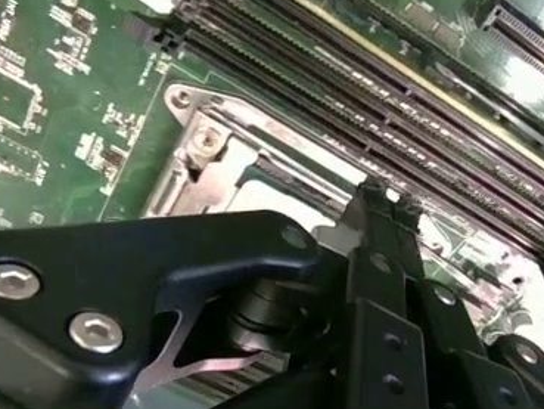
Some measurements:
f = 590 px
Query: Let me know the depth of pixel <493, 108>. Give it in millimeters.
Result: 163
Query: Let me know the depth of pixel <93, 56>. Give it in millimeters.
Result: 177
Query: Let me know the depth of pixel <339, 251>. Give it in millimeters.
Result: 125
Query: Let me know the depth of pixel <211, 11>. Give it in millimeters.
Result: 161
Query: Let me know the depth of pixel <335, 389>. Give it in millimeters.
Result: 81
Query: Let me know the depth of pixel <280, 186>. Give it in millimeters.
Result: 183
